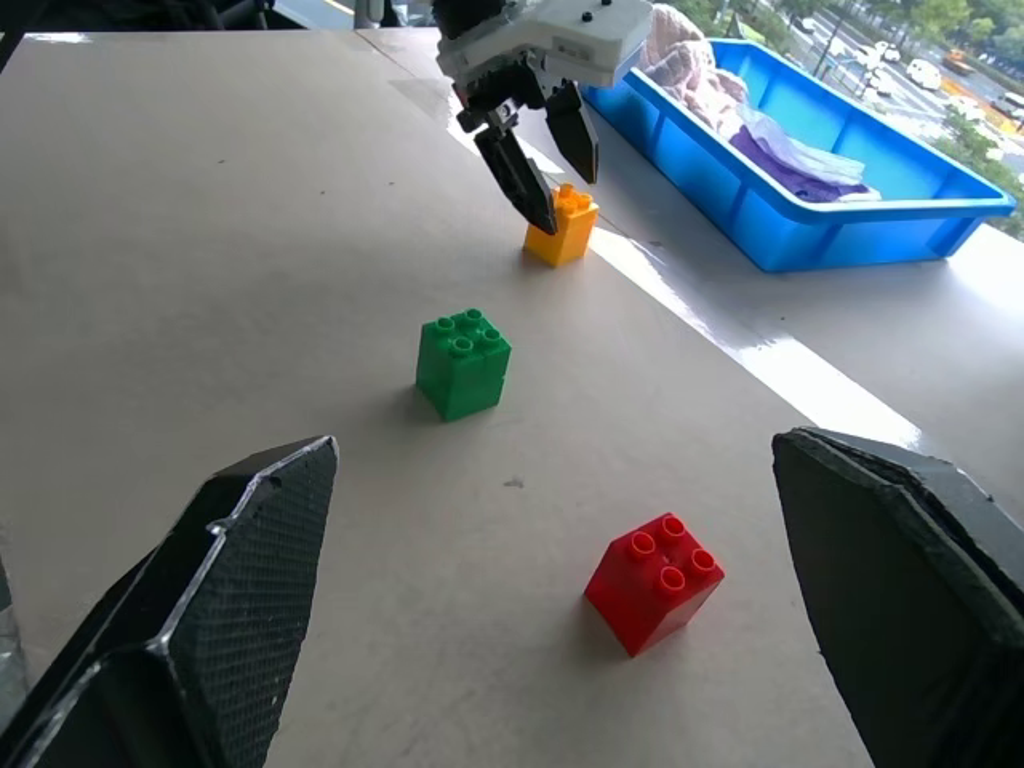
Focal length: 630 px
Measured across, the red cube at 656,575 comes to 45 mm.
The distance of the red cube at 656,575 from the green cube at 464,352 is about 119 mm.
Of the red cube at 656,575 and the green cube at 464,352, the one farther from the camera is the green cube.
